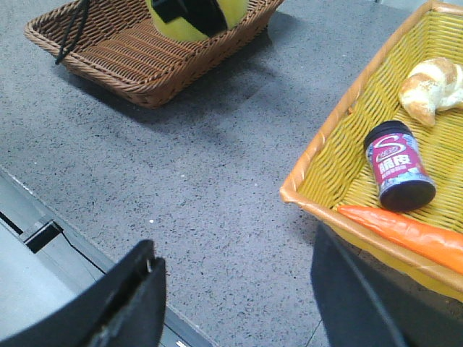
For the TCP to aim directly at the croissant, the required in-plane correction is 221 mm right and 10 mm up.
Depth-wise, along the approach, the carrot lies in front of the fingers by 147 mm.
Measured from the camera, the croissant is 403 mm away.
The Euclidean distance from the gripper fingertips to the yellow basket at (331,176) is 243 mm.
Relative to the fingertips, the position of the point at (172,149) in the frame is higher.
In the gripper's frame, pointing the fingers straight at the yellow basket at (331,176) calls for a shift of 93 mm right and 59 mm down.
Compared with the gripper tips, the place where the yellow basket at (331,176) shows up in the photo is higher.
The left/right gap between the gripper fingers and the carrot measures 163 mm right.
